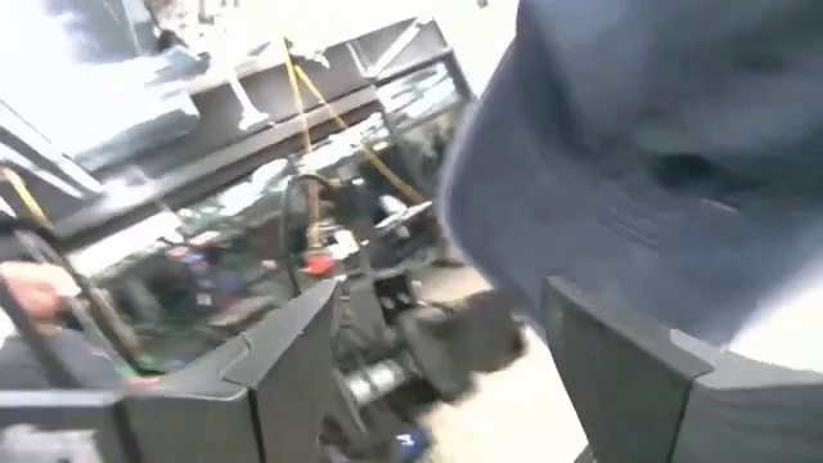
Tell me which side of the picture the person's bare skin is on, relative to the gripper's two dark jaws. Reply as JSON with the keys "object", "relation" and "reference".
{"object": "person's bare skin", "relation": "to the left of", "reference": "gripper's two dark jaws"}

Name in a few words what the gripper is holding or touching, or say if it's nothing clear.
possibly a blue-grey cap, contact unclear

If the end effector wanted to touch the hat at (643, 154), how should it shift along each of its own axes? Measure in centimeters.
Right: 9.8 cm, up: 2.1 cm, forward: 9.7 cm

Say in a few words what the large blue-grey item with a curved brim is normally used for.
wearing on the head

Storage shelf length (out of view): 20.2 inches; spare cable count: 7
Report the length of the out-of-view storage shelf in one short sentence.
The storage shelf is 20.2 inches long.

